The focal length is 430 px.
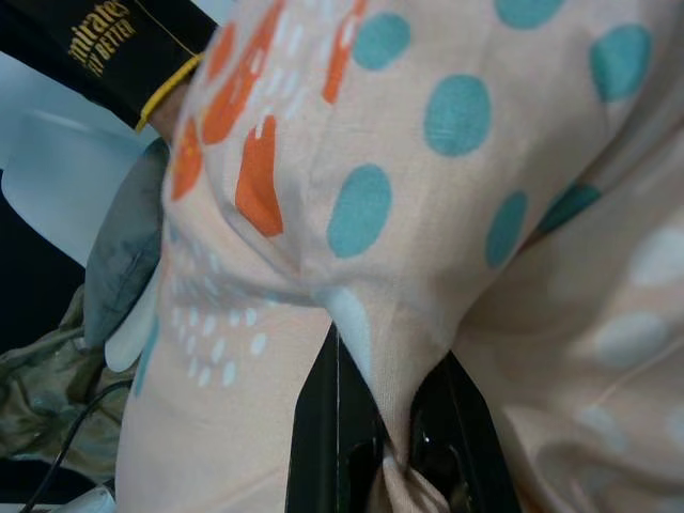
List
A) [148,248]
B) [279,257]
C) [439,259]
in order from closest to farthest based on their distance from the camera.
[439,259]
[279,257]
[148,248]

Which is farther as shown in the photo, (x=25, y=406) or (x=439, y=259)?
(x=25, y=406)

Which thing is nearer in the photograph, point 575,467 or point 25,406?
point 575,467

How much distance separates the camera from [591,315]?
0.279ft

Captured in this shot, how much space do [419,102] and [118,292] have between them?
904 millimetres

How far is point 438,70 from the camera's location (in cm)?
6.6

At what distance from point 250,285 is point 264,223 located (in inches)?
0.95

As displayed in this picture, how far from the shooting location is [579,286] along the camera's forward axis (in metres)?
0.085

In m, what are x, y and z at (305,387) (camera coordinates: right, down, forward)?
(-0.006, 0.022, 0.071)

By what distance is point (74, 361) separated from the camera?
3.418 ft

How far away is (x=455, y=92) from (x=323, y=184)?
25 millimetres

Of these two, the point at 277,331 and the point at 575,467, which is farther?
the point at 277,331

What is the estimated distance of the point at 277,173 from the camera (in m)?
0.094

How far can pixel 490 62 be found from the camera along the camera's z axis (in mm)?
66

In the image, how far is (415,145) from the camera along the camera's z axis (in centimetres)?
6.5

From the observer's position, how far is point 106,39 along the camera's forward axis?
1.995ft

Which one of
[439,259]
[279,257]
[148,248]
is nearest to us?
[439,259]

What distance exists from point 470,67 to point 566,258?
0.140 ft

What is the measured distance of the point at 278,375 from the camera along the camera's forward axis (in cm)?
12.0

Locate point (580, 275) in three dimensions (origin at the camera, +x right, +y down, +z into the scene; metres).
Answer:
(0.046, 0.004, 0.085)

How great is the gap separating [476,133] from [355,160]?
0.74 inches

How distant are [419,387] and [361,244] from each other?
2.5cm

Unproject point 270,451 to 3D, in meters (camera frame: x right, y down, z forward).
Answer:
(-0.019, 0.052, 0.114)
